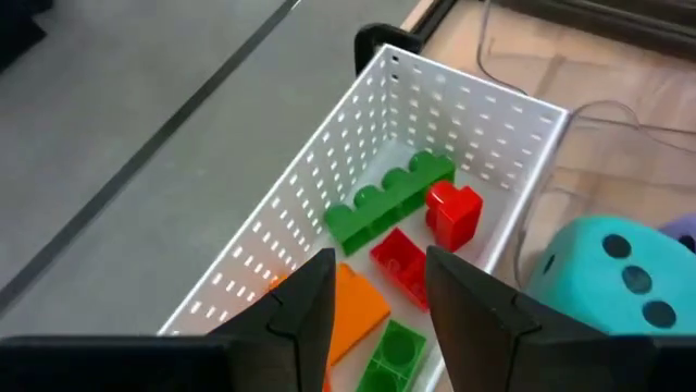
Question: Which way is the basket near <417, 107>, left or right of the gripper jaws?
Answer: right

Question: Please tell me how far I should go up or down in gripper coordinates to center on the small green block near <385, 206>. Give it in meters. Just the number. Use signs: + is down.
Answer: 0.055

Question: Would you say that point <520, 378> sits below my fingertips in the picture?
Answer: Yes.

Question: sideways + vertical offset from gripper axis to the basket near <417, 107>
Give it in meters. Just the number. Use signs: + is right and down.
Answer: 0.047, -0.026

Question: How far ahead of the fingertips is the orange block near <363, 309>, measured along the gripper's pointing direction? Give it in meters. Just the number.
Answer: 0.130

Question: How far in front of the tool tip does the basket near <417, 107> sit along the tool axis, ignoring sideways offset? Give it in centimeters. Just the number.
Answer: 22.4

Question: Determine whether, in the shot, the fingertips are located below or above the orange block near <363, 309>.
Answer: Above.

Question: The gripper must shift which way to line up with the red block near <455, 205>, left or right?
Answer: right

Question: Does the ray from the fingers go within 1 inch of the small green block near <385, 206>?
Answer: No.

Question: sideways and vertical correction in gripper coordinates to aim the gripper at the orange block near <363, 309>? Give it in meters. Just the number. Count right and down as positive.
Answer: -0.001, 0.118

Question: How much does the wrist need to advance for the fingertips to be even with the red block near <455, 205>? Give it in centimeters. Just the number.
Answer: 15.6

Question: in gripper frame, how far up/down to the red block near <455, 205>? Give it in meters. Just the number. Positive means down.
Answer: 0.041

